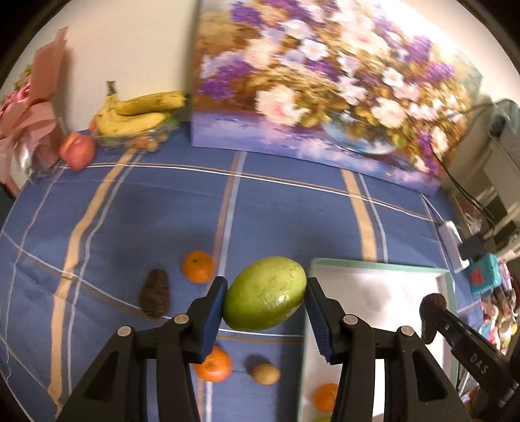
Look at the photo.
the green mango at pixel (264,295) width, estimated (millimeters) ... 35
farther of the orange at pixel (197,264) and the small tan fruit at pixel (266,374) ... orange
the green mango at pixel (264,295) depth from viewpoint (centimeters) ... 9.4
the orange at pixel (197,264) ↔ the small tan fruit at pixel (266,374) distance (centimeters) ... 13.5
